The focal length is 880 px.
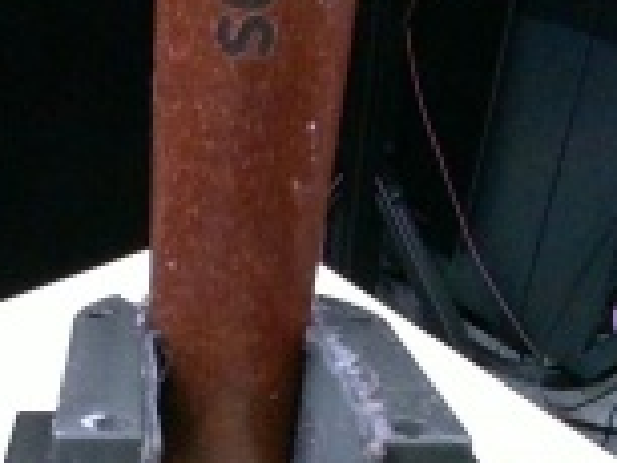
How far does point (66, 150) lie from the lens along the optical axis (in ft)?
4.086

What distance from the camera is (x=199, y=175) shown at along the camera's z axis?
0.269 feet

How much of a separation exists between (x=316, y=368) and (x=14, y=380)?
1.661 feet

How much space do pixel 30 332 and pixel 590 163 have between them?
103.4 centimetres

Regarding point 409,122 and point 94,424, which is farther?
point 409,122

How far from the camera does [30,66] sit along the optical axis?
114.6 centimetres

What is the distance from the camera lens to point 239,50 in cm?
7.7

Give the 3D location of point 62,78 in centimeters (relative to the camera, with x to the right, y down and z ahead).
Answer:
(-34.0, -21.4, 119.3)

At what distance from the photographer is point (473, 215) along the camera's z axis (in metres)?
1.589

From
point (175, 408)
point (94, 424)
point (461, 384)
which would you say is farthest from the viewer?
point (461, 384)

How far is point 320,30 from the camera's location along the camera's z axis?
79 mm

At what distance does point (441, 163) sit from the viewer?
1.556 metres

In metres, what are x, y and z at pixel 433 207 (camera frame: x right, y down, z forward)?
(0.210, -0.040, 1.617)

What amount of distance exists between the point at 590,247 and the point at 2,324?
42.33 inches

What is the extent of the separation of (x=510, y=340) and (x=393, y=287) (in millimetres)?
222

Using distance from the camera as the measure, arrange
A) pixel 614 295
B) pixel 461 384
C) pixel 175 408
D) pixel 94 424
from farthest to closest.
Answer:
pixel 614 295 > pixel 461 384 > pixel 175 408 > pixel 94 424

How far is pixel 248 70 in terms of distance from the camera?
78 millimetres

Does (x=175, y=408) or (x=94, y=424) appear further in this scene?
(x=175, y=408)

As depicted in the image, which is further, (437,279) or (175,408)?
(437,279)

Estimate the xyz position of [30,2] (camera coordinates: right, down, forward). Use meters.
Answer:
(-0.359, -0.299, 1.110)

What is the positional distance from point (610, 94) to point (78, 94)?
75.3 centimetres

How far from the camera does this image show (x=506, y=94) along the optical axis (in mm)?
1465

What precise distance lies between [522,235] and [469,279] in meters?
0.139
